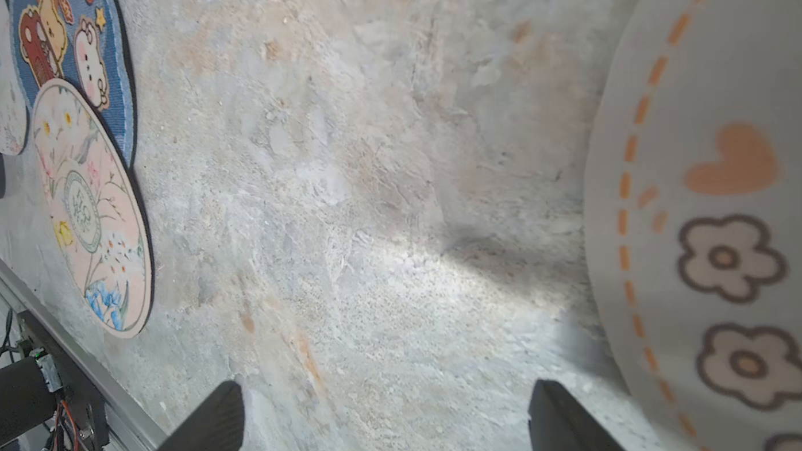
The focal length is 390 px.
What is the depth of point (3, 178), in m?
0.417
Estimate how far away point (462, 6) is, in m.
0.105
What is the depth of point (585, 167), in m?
0.096
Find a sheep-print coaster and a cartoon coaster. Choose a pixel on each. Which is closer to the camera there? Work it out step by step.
Sheep-print coaster: pixel (772, 152), depth ≈ 7.6 cm
Cartoon coaster: pixel (98, 224), depth ≈ 27.8 cm
Comparison: 7.6 < 27.8
Answer: sheep-print coaster
